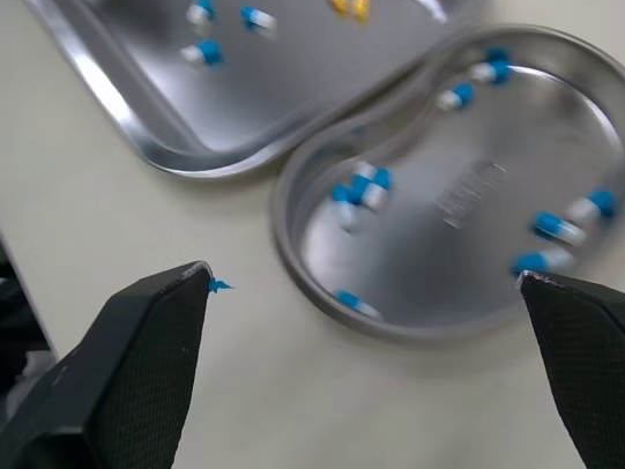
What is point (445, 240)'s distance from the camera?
194 millimetres

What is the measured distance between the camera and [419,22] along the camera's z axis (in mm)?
259

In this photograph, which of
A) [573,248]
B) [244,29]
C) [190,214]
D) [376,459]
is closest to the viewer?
[376,459]

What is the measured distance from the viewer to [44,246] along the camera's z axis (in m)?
0.225

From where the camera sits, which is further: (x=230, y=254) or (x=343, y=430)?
(x=230, y=254)

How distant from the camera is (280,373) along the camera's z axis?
171mm

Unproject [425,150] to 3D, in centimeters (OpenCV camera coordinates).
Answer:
(5.5, -4.1, 21.7)

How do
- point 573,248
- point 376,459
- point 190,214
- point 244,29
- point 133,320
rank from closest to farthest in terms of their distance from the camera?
point 133,320
point 376,459
point 573,248
point 190,214
point 244,29

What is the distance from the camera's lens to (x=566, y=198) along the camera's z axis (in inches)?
7.69

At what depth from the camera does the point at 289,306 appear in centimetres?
18.8

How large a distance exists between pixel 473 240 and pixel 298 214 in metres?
0.078

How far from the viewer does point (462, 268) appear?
18.7 cm

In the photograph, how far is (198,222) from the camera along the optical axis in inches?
8.50

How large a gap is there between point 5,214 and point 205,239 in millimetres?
113

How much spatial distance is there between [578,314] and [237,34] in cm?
25.6

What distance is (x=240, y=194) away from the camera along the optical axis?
219 mm

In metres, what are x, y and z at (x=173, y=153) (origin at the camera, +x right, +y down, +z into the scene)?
(-0.064, -0.037, 0.212)

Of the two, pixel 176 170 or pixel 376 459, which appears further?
pixel 176 170

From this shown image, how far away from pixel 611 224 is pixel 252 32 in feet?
0.715

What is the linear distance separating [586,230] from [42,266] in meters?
0.250

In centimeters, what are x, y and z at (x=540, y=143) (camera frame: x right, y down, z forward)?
(10.8, -4.3, 20.9)

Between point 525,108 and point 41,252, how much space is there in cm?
24.9
